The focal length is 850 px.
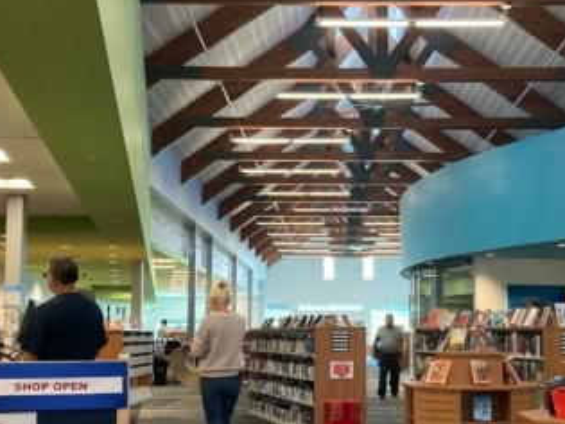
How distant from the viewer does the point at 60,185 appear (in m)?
11.1

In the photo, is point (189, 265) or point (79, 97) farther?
point (189, 265)

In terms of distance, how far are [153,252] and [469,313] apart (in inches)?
340

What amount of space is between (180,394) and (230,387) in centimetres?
1076

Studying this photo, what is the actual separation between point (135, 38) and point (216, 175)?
14408 mm

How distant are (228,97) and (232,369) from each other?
10832 millimetres

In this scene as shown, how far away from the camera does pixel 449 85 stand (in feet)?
60.2

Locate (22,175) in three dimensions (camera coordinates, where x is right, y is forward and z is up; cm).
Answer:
(-309, 1038, 43)

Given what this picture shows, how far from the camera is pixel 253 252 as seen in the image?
37508 mm

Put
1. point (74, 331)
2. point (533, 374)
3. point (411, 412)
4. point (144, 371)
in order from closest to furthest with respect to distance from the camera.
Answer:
point (74, 331)
point (411, 412)
point (533, 374)
point (144, 371)

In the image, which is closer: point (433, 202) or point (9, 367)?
point (9, 367)

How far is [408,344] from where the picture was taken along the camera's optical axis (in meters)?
25.0

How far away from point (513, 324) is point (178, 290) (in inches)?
915

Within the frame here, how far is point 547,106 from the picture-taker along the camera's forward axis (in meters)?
16.7

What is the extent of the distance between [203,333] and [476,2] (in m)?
6.27

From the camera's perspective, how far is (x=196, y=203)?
2206cm

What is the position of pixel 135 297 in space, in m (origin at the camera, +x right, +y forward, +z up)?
(-3.33, 19.50, -1.95)

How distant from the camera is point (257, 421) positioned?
39.1ft

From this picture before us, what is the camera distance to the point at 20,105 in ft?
22.7

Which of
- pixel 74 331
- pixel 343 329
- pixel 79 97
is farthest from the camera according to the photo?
pixel 343 329

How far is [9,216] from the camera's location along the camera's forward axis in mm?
11885

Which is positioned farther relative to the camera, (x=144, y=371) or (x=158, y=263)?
(x=158, y=263)

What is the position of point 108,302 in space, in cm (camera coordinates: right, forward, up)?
(-775, 3840, -408)
